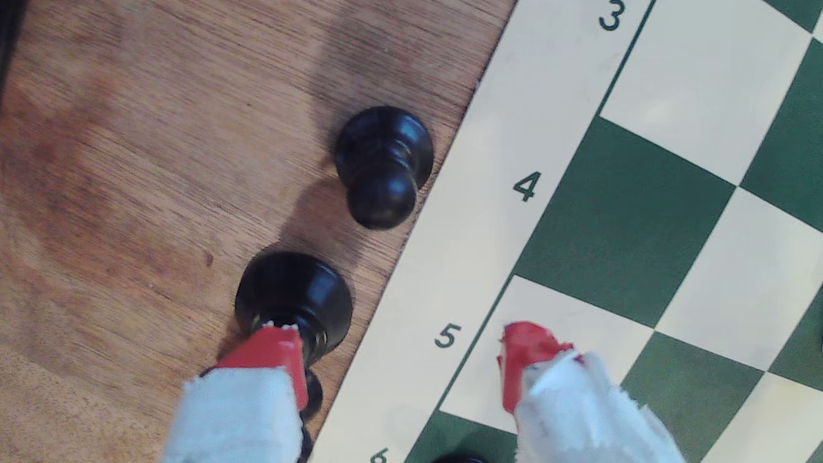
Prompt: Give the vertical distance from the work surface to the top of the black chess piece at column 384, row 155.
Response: It reaches 0.020 metres.

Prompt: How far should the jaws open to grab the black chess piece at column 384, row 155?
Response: Best guess: 0.018 metres.

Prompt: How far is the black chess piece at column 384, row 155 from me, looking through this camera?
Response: The black chess piece at column 384, row 155 sits about 0.134 metres away.

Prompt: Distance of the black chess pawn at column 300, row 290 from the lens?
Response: 0.145 metres, roughly.

